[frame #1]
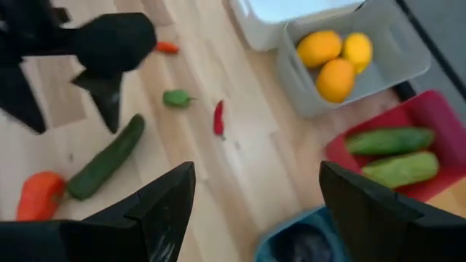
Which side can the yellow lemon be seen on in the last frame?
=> right
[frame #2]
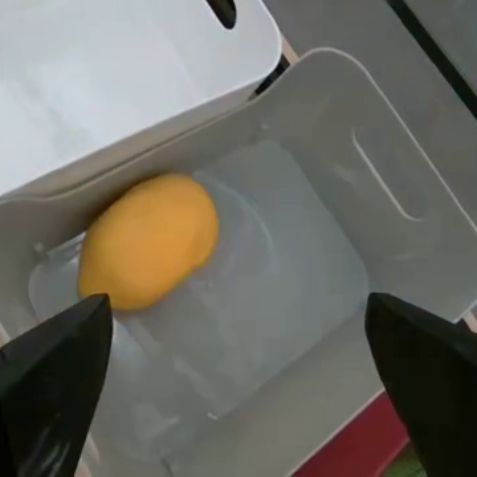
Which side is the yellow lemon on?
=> left
